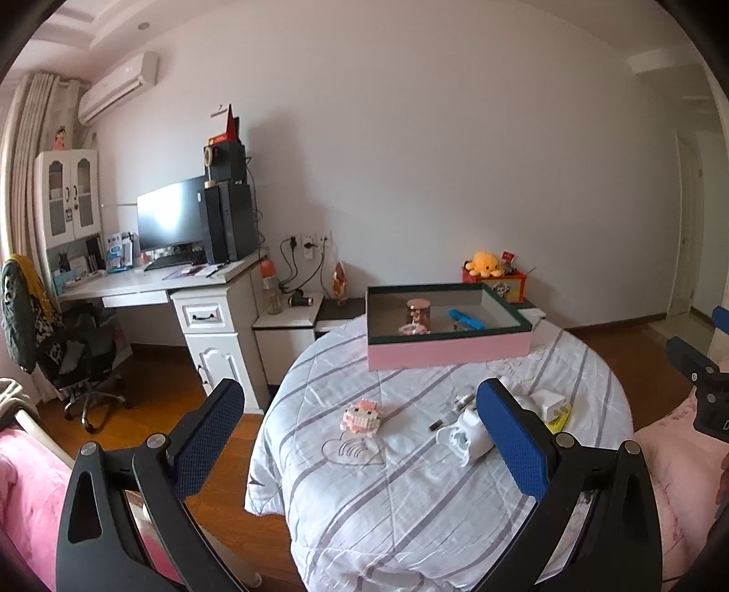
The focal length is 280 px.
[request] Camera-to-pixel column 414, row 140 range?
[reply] roughly 4 feet
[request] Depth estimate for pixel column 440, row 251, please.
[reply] roughly 5 feet
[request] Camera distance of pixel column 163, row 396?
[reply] roughly 4 feet
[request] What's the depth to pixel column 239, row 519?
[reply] roughly 2 feet
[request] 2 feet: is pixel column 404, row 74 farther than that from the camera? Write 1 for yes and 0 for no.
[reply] 1
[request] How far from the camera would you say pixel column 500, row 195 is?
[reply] roughly 4 feet
